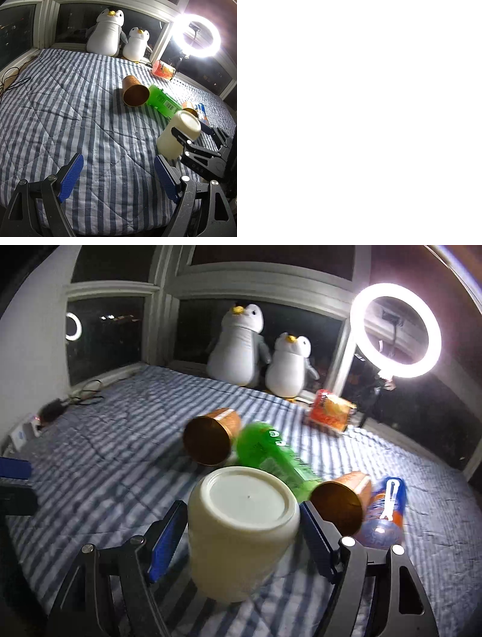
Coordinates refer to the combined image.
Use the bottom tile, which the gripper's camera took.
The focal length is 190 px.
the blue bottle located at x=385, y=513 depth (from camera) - 161 mm
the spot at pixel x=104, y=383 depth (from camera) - 498 mm
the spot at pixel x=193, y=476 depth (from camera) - 243 mm
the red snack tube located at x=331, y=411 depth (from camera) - 379 mm
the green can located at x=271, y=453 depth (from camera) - 218 mm
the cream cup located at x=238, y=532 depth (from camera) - 84 mm
